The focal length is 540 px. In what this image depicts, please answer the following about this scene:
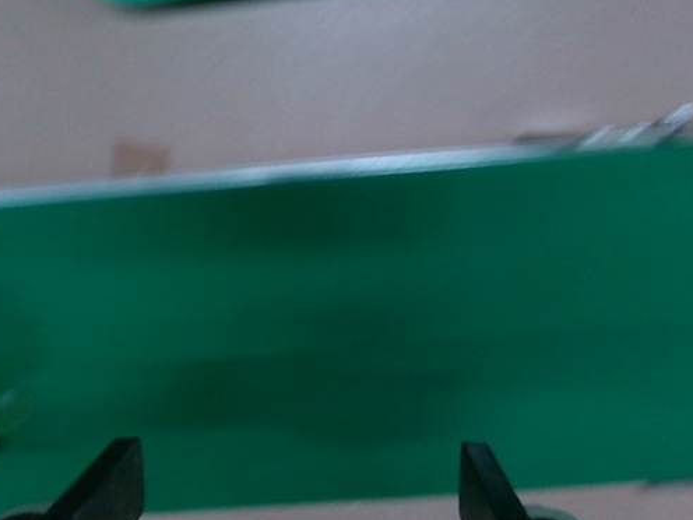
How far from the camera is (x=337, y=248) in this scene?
20.9cm

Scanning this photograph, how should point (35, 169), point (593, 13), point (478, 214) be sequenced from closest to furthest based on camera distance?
1. point (478, 214)
2. point (593, 13)
3. point (35, 169)

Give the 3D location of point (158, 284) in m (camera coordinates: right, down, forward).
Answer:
(-0.074, 0.010, 0.213)

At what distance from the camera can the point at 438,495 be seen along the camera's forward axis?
23.8 centimetres

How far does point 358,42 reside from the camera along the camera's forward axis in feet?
0.833

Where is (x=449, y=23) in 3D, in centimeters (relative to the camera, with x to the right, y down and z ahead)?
(4.8, -11.0, 25.1)

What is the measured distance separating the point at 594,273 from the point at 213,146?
184 millimetres

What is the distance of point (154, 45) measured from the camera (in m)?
0.255

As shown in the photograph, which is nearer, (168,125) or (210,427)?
(210,427)

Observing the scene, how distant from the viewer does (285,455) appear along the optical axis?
0.762 feet

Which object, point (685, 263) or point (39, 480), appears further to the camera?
point (39, 480)

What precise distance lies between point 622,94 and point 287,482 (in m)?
0.239

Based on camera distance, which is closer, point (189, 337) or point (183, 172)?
point (189, 337)

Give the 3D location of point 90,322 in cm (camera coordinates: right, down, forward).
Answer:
(-10.4, 2.5, 21.7)

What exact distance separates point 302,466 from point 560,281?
0.133m

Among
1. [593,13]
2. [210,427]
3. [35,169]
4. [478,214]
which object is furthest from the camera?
[35,169]

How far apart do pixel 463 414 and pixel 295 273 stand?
0.093m

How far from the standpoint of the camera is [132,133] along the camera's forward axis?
0.873 feet

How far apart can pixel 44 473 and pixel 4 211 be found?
0.385 feet

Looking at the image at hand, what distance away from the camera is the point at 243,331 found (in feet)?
0.716

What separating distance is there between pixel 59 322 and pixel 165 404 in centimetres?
5.5

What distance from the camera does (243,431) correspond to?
0.754 ft

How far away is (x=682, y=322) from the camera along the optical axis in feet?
0.724
